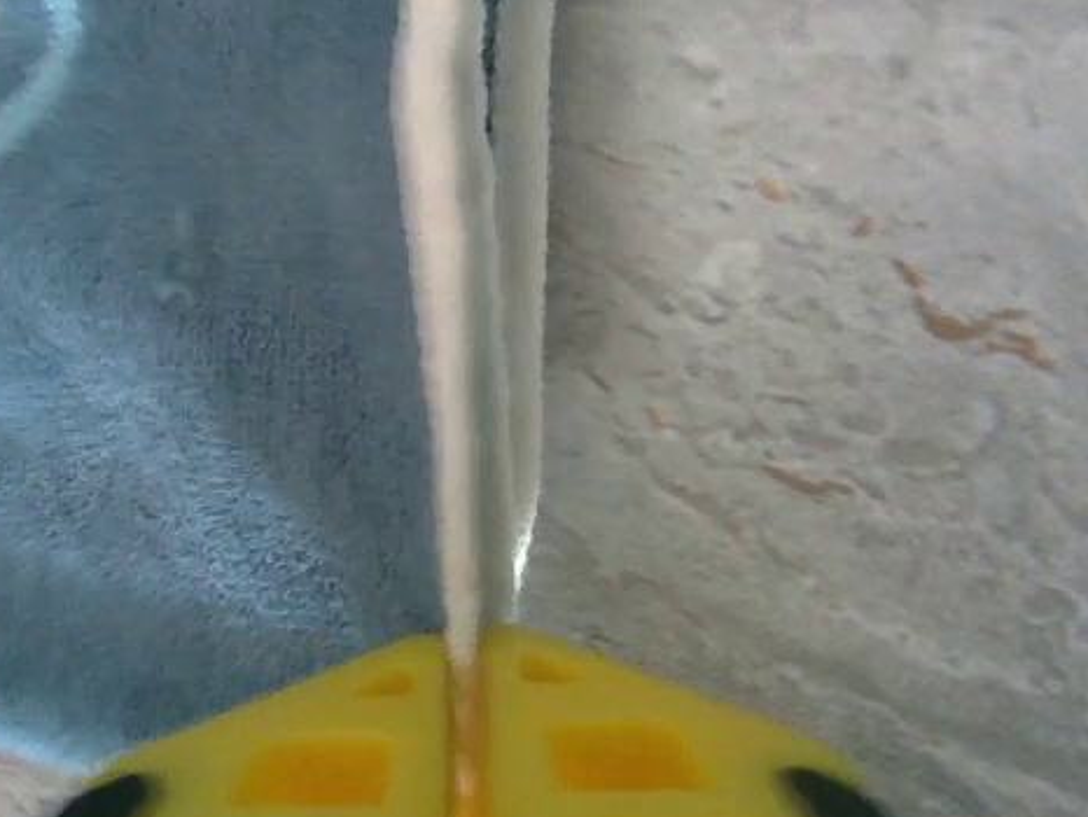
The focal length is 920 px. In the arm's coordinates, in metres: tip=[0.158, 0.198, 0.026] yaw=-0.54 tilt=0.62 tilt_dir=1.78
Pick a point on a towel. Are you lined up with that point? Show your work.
Towel: at (131, 82)
Going straight down, the gripper lands at: (514, 637)
Error right in the picture ≈ -0.045 m
Error up in the picture ≈ 0.067 m
Picture right, in the arm's axes = (cos(yaw), sin(yaw)) = (cos(-0.54), sin(-0.54)) = (0.858, -0.514)
Picture up, in the arm's axes = (-sin(yaw), cos(yaw)) = (0.514, 0.858)
Move = error right * picture right + error up * picture up = -0.045 * (0.858, -0.514) + 0.067 * (0.514, 0.858) = (-0.004, 0.081) m
Target = tip + move = (0.158, 0.198) + (-0.004, 0.081) = (0.154, 0.279) m
Distance to move = sqrt((-0.004)^2 + 0.081^2) = 0.081 m
Lined up (within 0.02 m)? 0.081 >= 0.02, so no
